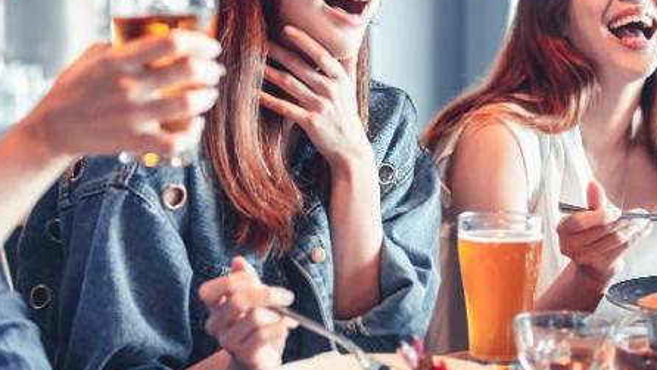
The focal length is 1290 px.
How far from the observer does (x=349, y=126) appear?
1.91 meters

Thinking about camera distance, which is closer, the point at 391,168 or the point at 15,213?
the point at 15,213

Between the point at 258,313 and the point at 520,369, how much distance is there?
334mm

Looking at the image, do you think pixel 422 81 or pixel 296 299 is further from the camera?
pixel 422 81

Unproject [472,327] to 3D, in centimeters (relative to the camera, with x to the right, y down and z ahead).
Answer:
(19, 19, 173)

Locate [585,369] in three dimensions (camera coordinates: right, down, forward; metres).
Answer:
(0.29, 0.21, 1.41)

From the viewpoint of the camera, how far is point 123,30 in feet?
4.47

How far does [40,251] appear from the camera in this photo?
1.95 meters

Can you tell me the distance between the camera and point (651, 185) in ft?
8.45

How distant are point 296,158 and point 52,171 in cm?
82

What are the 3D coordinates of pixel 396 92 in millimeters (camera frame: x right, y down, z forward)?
(119, -161, 2228)

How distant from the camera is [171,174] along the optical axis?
189 centimetres

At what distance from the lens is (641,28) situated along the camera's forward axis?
7.92 ft

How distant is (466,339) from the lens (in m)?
2.37

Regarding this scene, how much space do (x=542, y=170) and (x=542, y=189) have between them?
0.04 meters

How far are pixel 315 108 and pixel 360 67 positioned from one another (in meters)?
0.27

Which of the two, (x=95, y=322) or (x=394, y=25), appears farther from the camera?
(x=394, y=25)

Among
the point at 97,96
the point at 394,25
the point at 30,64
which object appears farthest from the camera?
the point at 30,64

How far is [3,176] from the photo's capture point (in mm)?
1235

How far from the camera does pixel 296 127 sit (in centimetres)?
205

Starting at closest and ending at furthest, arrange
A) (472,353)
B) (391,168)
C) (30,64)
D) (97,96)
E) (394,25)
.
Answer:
(97,96), (472,353), (391,168), (394,25), (30,64)

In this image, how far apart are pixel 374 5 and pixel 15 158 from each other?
86cm

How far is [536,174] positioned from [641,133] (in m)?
0.30
